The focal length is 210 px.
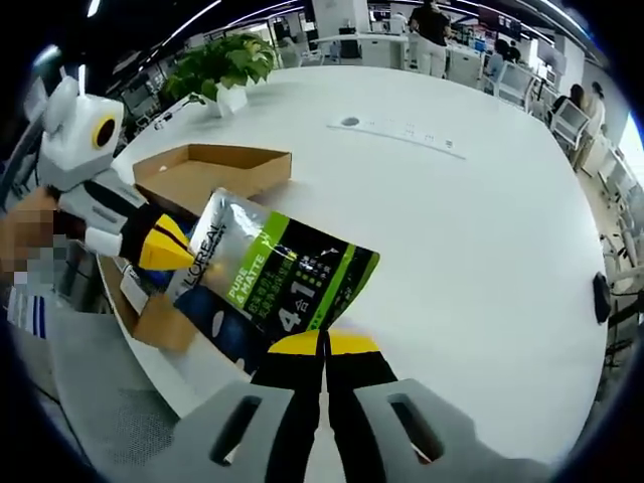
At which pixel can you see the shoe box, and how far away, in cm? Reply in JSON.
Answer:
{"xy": [211, 171], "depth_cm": 33.0}

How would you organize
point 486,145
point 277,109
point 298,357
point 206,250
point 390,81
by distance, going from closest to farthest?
point 298,357, point 206,250, point 486,145, point 277,109, point 390,81

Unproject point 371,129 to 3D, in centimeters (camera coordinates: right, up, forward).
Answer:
(9.8, 21.9, 38.1)

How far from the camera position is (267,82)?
746mm

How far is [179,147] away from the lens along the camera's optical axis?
36.3 cm

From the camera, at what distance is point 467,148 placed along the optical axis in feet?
1.051

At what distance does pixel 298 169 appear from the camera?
340 mm

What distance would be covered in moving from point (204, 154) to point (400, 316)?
44.3cm

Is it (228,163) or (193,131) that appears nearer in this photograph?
(228,163)

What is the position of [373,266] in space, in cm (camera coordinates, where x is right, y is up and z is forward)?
(3.3, -1.8, 13.3)

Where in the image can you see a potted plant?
(226, 60)

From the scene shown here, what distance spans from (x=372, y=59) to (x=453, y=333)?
3.181 m

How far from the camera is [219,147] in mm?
337

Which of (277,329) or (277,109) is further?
(277,109)

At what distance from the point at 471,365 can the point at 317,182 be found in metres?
0.319

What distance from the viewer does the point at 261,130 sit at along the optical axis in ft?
1.476

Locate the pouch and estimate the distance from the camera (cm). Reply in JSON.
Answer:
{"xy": [272, 282], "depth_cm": 14.3}

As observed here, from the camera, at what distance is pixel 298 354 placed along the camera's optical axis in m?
0.078

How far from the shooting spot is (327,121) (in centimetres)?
42.1

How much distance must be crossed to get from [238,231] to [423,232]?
0.208 meters
